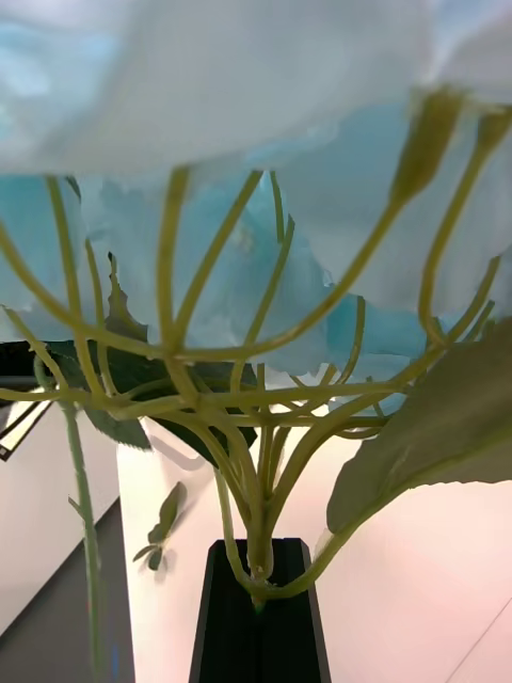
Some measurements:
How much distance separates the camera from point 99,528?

268.2 cm.

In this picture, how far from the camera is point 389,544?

Maybe 37.9 cm.

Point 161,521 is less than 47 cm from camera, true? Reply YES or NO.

NO

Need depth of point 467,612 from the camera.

It's roughly 30.3 cm from the lens.

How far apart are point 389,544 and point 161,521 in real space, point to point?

They're about 40.3 cm apart.

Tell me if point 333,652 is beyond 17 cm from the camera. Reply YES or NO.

YES

